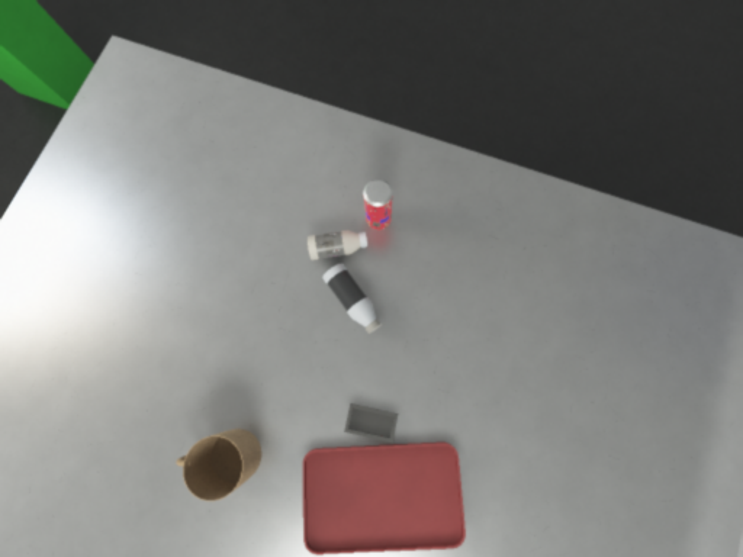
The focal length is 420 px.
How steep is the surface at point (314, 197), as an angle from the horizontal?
Around 0 degrees.
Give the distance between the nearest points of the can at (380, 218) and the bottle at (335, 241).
Around 2.2 cm.
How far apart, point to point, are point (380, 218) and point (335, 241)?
Around 10.0 cm.
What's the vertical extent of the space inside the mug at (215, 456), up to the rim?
Around 11.0 cm.
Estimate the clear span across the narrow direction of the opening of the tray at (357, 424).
Around 3.8 cm.
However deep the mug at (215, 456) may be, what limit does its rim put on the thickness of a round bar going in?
Around 9.7 cm.
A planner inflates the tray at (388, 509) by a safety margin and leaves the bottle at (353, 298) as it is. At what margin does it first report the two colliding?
Around 20.7 cm.
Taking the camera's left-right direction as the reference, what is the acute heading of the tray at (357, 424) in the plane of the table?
Around 12 degrees.
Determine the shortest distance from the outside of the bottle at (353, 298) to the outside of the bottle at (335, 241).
Around 2.0 cm.
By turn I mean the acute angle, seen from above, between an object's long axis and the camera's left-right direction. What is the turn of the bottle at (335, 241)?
Around 9 degrees.
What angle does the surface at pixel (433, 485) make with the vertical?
Around 90 degrees.
